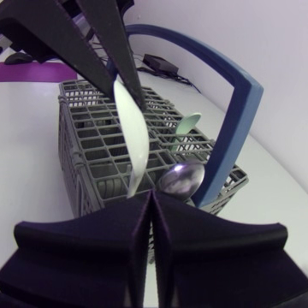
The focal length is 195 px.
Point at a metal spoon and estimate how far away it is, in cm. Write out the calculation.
Pixel: (183, 180)
Edges: (171, 168), (195, 191)
Span in pixels = √((195 - 171)² + (191 - 168)²) = 33 px
True span ≈ 2.0 cm
Distance = focal length × true span / span in pixels = 195 × 2.0 / 33 = 11.8 cm
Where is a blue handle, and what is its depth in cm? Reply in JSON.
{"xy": [239, 112], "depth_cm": 9.8}
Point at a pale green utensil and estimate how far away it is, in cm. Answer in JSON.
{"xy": [187, 124], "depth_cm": 19.6}
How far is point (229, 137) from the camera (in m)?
0.104
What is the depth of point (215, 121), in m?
0.634
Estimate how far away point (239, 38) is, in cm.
66.0
